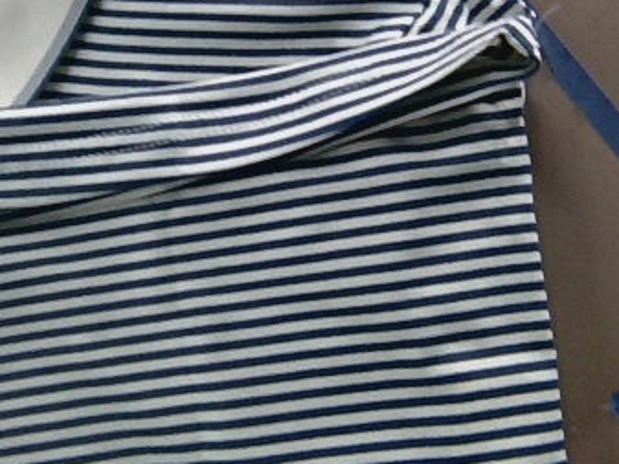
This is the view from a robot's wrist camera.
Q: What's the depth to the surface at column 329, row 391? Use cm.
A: 29.2 centimetres
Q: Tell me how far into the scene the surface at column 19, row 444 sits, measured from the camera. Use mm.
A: 288 millimetres
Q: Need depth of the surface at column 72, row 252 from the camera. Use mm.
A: 294 millimetres
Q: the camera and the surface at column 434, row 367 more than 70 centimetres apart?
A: No
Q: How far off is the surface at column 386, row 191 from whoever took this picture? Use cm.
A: 29.6 centimetres
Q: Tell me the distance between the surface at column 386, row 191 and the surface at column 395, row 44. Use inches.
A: 2.0 inches
